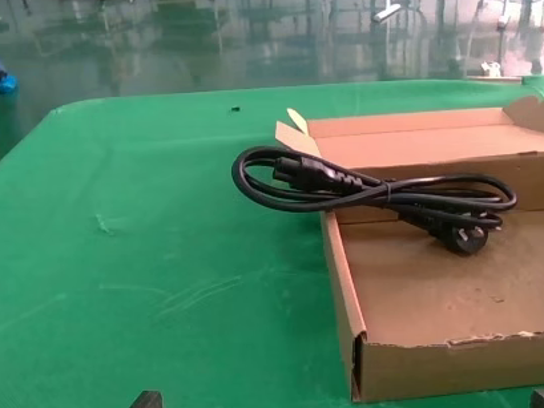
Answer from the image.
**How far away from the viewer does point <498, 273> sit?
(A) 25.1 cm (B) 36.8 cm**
B

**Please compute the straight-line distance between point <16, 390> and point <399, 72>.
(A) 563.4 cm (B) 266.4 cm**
B

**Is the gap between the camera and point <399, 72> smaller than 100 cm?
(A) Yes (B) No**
B

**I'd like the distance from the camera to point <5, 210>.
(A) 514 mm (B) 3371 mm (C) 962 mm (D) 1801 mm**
A

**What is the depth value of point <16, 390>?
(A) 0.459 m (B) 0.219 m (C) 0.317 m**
C

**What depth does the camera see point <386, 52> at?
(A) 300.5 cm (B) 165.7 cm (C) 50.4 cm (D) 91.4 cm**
A

